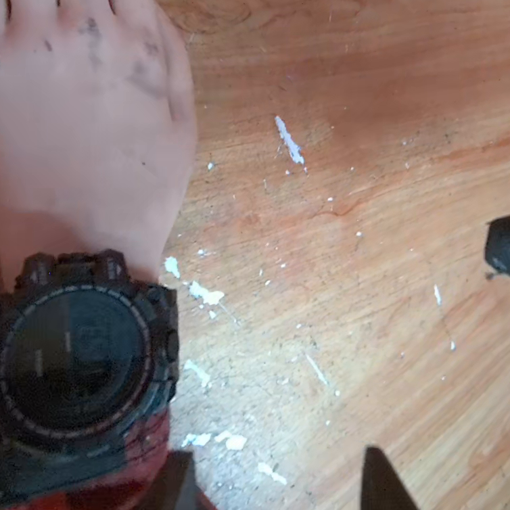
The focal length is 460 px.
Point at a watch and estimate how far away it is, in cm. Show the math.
Location: (55, 359)
Edges: (18, 277), (120, 471)
Size in pixels = sqrt((120 - 18)^2 + (471 - 277)^2) = 219 px
Physical size ≈ 6.1 cm
Distance = focal length * physical size / size in pixels = 460 * 6.1 / 219 = 12.8 cm
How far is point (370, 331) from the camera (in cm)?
26.5
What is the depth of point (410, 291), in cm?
28.6
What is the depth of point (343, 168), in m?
0.27
